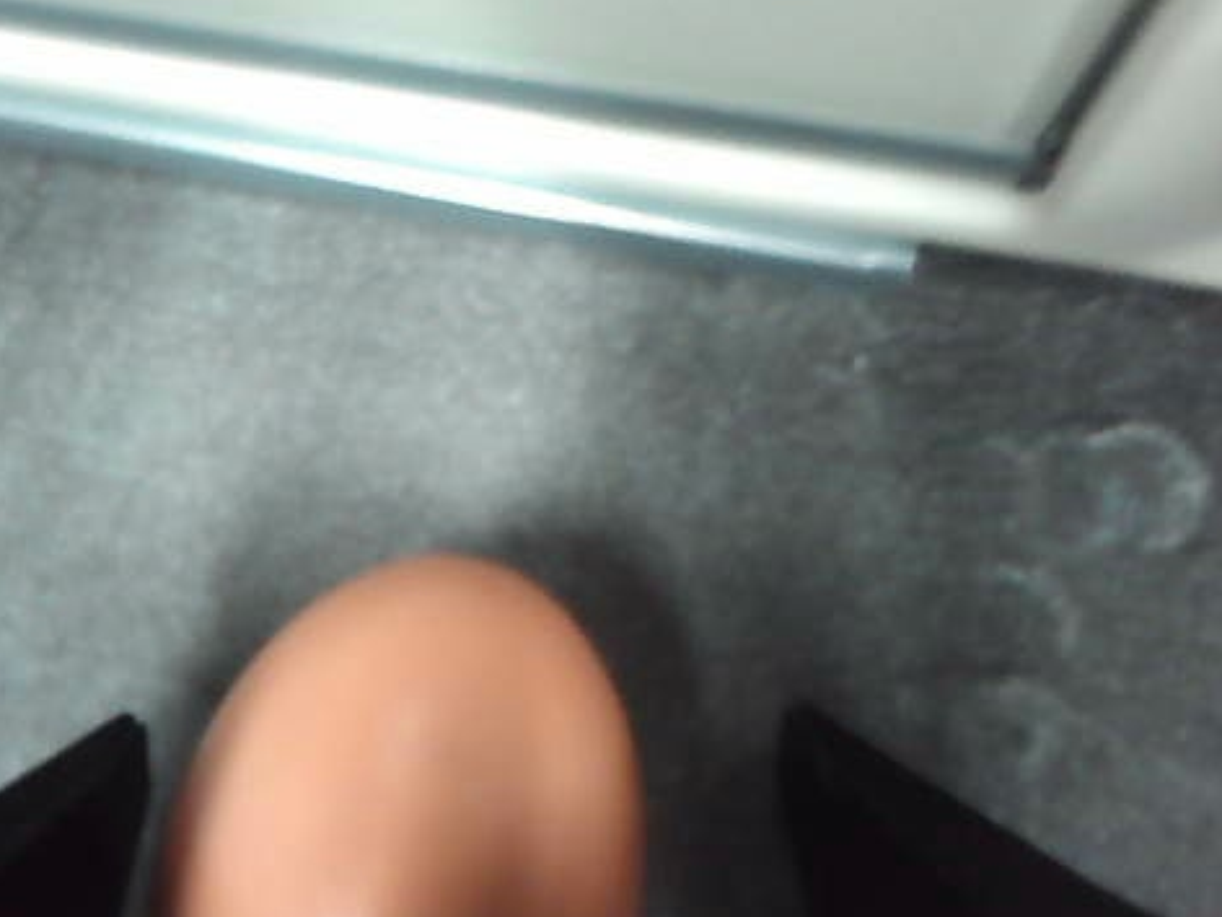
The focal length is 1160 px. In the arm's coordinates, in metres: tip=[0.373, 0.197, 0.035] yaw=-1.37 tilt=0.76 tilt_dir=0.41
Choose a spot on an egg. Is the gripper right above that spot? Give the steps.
Egg: at (402, 822)
Where the gripper would land: (470, 748)
Gap right in the image ≈ 0.000 m
Gap up in the image ≈ -0.009 m
Image right, in the arm's axes = (cos(yaw), sin(yaw)) = (cos(-1.37), sin(-1.37)) = (0.199, -0.980)
Image up, in the arm's axes = (-sin(yaw), cos(yaw)) = (0.980, 0.199)
Move = gap right × image right + gap up × image up = 0.000 × (0.199, -0.980) + (-0.009) × (0.980, 0.199) = (-0.009, -0.002) m
Goal = tip + move = (0.373, 0.197) + (-0.009, -0.002) = (0.364, 0.195) m
Length of the move = √((-0.009)² + (-0.002)²) = 0.009 m
Lined up (within 0.02 m)? 0.009 < 0.02, so yes
